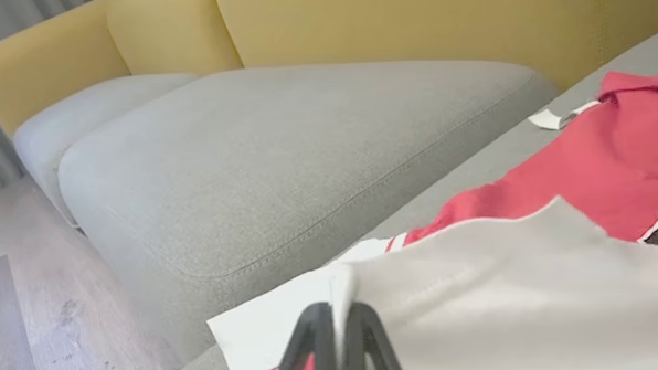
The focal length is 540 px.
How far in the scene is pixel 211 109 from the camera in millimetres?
996

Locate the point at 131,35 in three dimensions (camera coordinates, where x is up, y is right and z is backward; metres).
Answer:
(0.587, -0.786, -2.280)

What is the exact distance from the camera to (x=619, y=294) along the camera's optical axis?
0.133 meters

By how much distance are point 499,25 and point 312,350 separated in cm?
80.3

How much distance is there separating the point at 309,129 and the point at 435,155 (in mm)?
176

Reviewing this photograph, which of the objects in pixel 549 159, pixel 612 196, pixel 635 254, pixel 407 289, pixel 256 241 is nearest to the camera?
pixel 407 289

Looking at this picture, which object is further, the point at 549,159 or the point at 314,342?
the point at 549,159

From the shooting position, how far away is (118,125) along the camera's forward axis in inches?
49.64

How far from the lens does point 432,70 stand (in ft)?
2.660

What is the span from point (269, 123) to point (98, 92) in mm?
1486

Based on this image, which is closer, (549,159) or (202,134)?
(549,159)

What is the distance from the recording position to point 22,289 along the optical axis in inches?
63.96

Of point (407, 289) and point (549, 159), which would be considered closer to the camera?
point (407, 289)

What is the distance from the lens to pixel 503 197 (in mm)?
353

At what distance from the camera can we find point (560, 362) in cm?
12.1

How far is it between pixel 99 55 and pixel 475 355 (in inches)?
105.47

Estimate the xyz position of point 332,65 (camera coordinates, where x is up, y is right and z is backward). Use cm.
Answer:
(22.9, 0.8, -110.7)

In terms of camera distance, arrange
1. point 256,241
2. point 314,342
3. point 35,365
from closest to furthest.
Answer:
1. point 314,342
2. point 256,241
3. point 35,365

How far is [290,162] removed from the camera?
64.1 cm

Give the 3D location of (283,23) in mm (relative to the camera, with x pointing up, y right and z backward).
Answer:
(366, -105, -1320)

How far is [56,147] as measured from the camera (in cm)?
157.5

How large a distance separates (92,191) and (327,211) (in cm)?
60.2

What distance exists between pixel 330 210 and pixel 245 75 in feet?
2.480
